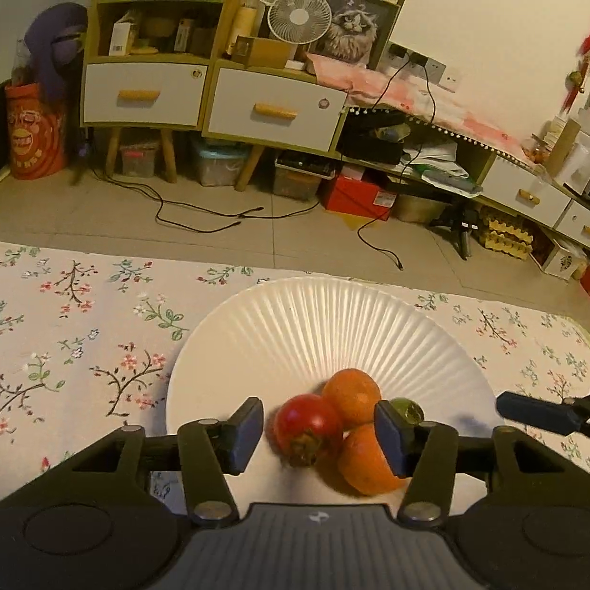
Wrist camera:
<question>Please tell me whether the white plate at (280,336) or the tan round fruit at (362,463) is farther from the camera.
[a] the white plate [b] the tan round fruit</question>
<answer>[a]</answer>
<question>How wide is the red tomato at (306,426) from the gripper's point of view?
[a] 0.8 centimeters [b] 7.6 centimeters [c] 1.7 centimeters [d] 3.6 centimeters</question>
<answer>[d]</answer>
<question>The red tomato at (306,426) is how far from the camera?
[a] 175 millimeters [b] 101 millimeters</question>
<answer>[a]</answer>
